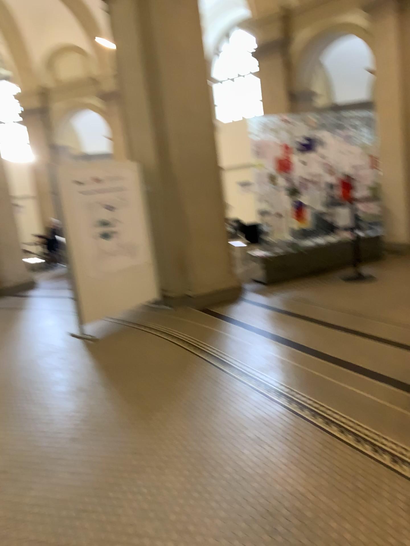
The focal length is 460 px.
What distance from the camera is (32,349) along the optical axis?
4914 millimetres

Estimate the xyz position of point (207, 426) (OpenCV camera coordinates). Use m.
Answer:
(0.01, 0.98, 2.87)

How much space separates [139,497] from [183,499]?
24cm

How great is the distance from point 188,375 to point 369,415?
1498 millimetres

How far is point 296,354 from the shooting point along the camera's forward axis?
3.86 meters

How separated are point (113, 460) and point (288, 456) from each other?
3.27 ft

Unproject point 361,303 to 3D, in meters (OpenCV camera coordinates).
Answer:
(1.68, 0.34, 4.94)

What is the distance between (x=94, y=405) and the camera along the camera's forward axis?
11.1ft

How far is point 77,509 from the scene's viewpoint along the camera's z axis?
7.40ft

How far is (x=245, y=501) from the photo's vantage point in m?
2.15

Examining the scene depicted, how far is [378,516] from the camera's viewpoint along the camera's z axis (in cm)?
196

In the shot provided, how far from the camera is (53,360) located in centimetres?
449

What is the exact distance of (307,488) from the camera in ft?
7.17

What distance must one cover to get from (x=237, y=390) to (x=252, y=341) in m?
0.99

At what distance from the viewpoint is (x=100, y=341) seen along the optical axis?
4.93 metres

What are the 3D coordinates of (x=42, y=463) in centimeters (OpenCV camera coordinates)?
(-97, 113, 270)

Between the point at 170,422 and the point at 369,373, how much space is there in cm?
147
